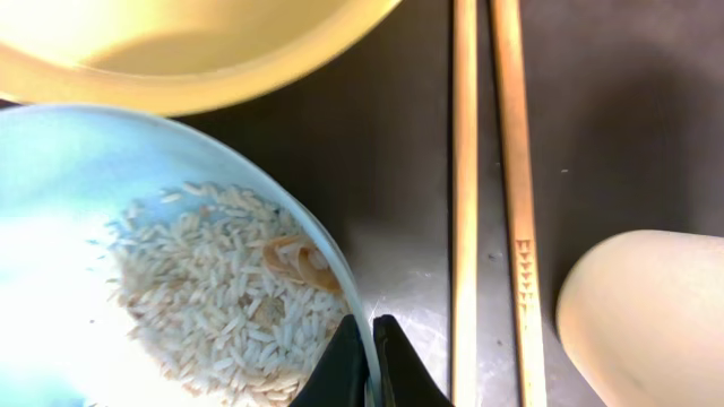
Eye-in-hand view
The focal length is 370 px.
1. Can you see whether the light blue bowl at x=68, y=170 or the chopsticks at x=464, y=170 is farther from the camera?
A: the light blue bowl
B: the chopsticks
B
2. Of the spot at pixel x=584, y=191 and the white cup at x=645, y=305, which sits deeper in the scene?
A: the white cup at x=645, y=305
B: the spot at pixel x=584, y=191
B
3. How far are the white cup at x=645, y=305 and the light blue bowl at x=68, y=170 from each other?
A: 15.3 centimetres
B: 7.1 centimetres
A
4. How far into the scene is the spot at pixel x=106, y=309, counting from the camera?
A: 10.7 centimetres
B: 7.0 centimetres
A
